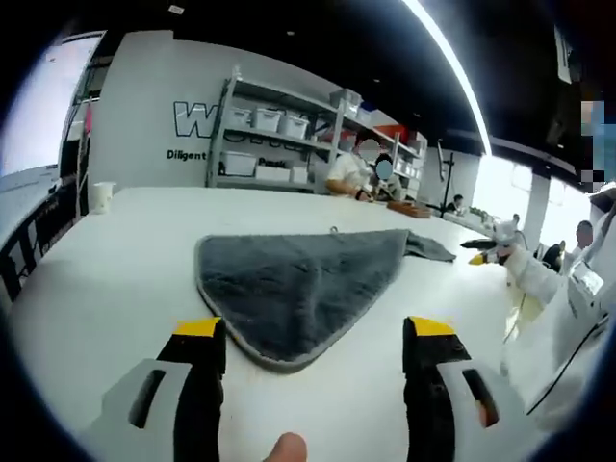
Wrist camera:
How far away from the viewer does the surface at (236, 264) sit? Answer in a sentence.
The distance between the lens and the surface at (236, 264) is 29.2 cm.
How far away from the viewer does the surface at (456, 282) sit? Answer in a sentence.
The distance between the lens and the surface at (456, 282) is 37.2 cm.
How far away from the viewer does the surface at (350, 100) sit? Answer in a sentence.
The distance between the lens and the surface at (350, 100) is 254.7 cm.
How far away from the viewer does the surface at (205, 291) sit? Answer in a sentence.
The distance between the lens and the surface at (205, 291) is 21.3 cm.
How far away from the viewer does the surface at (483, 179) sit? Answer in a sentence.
The distance between the lens and the surface at (483, 179) is 411.4 cm.
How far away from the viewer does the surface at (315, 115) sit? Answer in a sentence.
The distance between the lens and the surface at (315, 115) is 291.6 cm.
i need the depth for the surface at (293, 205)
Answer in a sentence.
From where the picture was taken, the surface at (293, 205) is about 86.4 cm away.
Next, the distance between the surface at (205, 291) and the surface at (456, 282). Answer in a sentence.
From the surface at (205, 291) to the surface at (456, 282) it is 48.9 cm.
